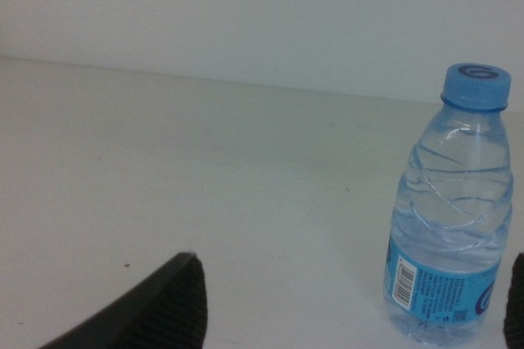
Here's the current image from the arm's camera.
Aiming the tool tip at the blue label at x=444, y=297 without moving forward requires 54 millimetres right and 97 millimetres down.
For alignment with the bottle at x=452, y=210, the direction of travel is right.
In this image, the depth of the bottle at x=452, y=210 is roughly 258 millimetres.
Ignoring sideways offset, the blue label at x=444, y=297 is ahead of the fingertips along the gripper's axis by 132 millimetres.
